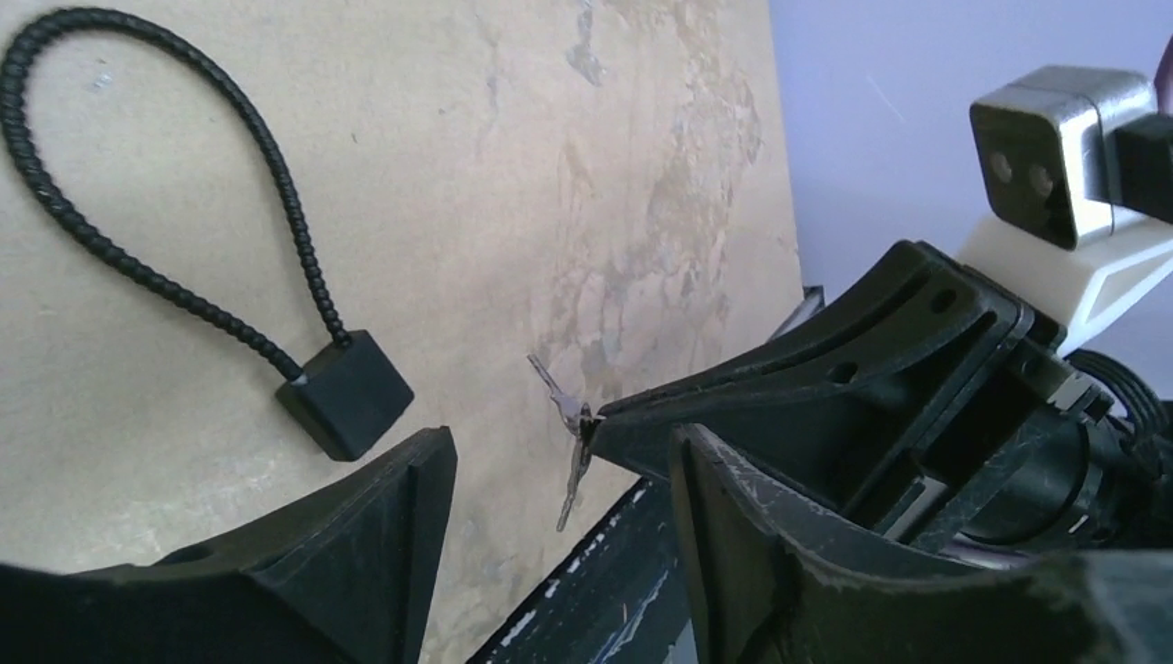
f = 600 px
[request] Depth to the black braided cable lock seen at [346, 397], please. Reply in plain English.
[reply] 18.9 centimetres, roughly.
